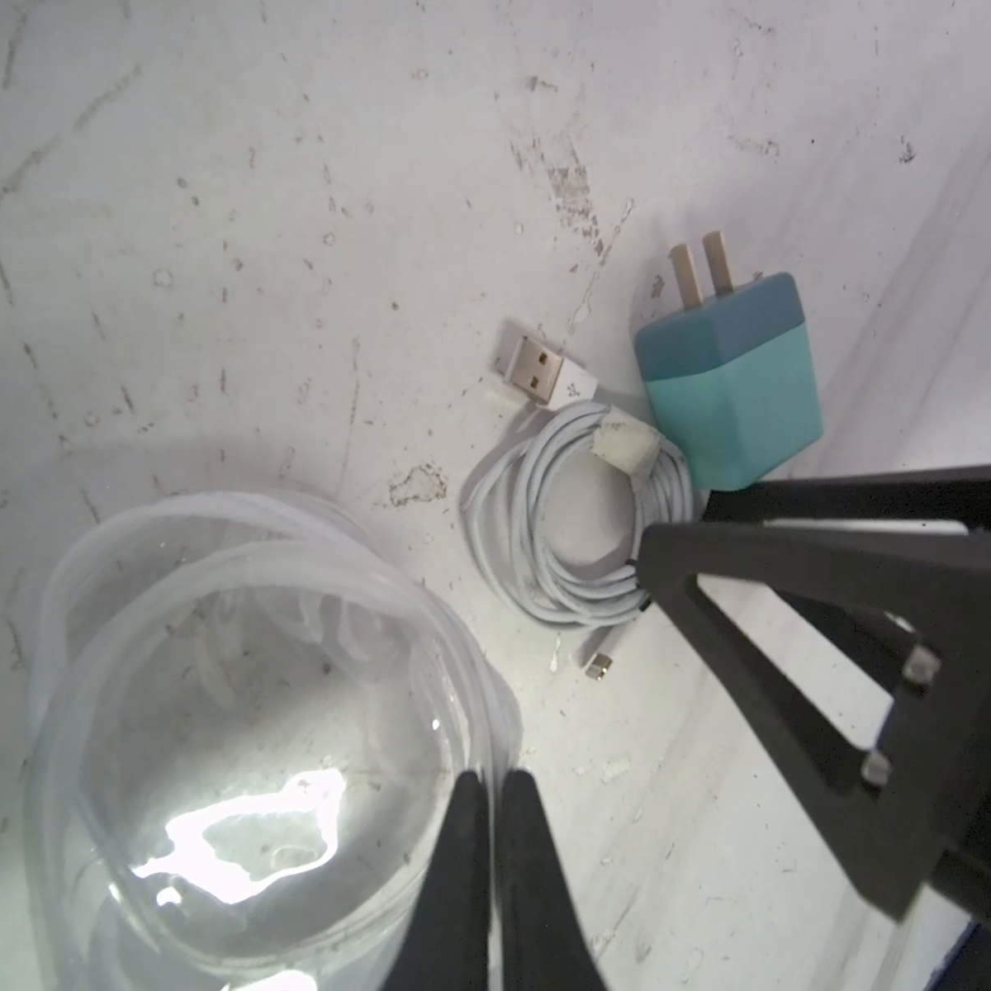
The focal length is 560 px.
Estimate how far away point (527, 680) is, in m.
0.15
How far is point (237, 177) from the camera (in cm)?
11.8
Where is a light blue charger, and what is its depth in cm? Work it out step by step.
Position in the image: (725, 356)
Edge pixels: (644, 381), (808, 340)
Apparent size = sqrt((808 - 644)**2 + (381 - 340)**2) = 169 px
True size ~ 4.4 cm
Distance = focal length * true size / apparent size = 560 * 4.4 / 169 = 14.6 cm
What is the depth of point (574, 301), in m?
0.15
